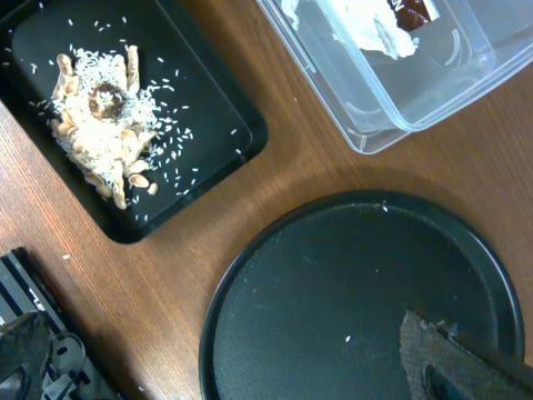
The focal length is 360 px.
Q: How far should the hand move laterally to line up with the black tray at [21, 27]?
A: 21.0cm left
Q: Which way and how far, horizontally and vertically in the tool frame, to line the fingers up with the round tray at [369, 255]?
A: 15.7cm right and 15.9cm down
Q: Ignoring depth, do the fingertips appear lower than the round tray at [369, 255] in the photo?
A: yes
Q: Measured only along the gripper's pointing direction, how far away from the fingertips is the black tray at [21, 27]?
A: about 33.0cm
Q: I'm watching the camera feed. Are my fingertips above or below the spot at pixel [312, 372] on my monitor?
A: above
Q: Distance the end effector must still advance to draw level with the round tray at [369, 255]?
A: about 26.5cm
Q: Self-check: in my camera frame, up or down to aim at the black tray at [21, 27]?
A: up
